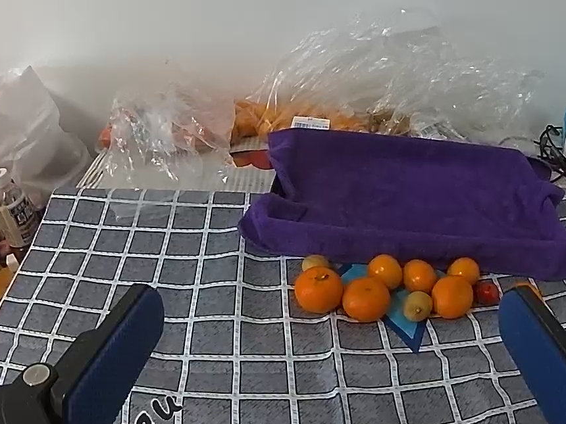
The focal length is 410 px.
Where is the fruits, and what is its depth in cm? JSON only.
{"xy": [380, 292], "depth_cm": 33.2}
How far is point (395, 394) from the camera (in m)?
0.27
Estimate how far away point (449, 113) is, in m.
0.60
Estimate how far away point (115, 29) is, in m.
0.58
